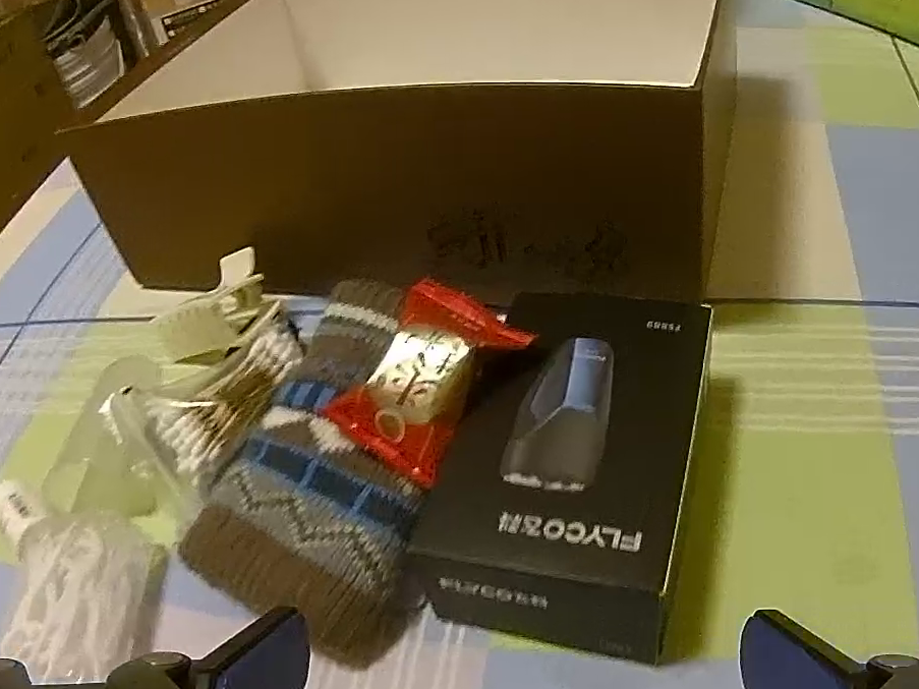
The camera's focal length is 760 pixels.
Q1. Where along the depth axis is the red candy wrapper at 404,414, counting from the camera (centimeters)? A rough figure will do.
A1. 25

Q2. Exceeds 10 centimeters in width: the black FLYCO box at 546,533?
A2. no

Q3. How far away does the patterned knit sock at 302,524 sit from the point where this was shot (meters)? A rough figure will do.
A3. 0.26

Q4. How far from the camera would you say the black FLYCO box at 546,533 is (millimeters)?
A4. 226

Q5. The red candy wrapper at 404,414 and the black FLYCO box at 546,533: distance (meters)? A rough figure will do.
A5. 0.07

